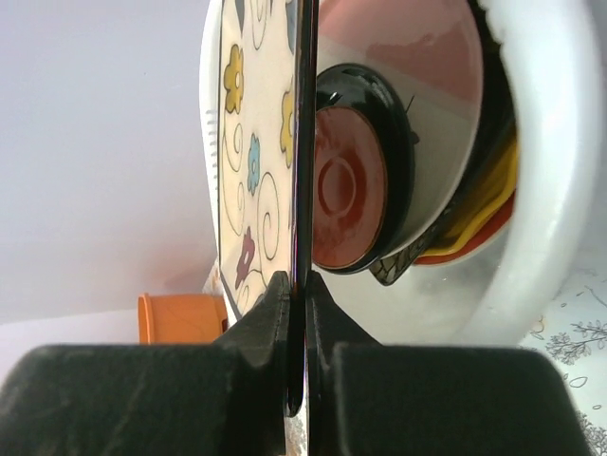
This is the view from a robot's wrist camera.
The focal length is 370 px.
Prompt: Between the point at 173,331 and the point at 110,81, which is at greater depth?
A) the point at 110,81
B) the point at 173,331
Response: B) the point at 173,331

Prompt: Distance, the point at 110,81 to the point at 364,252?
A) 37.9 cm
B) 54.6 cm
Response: A) 37.9 cm

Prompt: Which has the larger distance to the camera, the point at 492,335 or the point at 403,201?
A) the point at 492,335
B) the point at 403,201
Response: B) the point at 403,201

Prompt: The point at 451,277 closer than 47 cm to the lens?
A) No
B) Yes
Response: B) Yes

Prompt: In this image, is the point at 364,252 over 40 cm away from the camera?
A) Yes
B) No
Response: B) No

